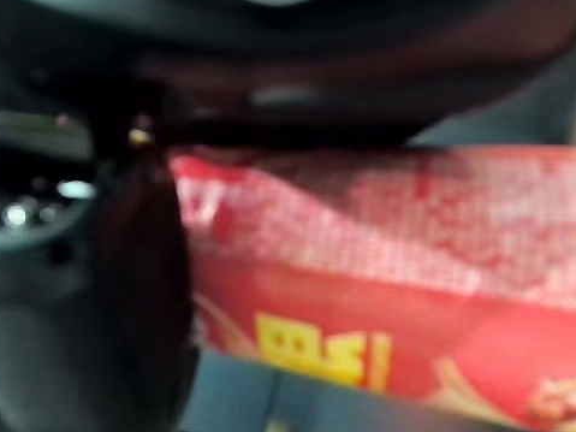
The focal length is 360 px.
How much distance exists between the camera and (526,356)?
0.065 m

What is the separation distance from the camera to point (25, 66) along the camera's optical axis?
47 millimetres

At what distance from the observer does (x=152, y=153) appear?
0.063m

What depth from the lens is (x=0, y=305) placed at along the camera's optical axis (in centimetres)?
5.3

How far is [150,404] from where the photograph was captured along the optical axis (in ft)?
0.244

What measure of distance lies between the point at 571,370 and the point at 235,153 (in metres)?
0.079

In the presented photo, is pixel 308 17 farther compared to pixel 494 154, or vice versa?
pixel 494 154

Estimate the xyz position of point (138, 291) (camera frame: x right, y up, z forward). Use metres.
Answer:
(-0.025, -0.013, 0.063)

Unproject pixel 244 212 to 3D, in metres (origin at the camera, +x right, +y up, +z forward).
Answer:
(-0.009, 0.001, 0.078)

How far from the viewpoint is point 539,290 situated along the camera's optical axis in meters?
0.063

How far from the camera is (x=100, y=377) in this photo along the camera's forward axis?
0.214 ft

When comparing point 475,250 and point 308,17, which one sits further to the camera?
point 475,250

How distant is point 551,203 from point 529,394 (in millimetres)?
37

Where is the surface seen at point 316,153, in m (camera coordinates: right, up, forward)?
(0.007, 0.014, 0.082)

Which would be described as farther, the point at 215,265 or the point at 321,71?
the point at 215,265

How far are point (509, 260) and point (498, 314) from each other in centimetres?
1.0

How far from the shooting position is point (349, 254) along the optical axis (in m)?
0.071

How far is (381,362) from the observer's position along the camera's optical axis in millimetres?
74

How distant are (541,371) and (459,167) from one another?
42 millimetres

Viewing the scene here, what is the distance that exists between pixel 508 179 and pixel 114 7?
0.073 meters
